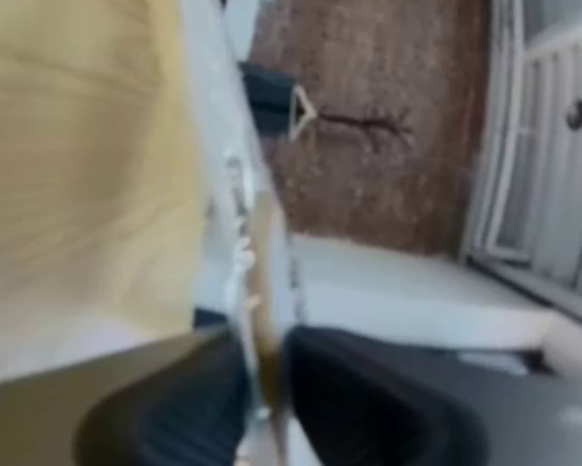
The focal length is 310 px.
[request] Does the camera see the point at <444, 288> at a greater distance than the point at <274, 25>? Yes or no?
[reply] No.
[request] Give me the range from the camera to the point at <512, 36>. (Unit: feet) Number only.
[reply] 6.7
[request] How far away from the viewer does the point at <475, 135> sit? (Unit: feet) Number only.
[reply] 8.5
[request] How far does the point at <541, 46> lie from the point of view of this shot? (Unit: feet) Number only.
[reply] 6.5
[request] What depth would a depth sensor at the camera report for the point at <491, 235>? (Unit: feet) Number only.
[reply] 7.7
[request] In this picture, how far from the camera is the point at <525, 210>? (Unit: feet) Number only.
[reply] 8.0
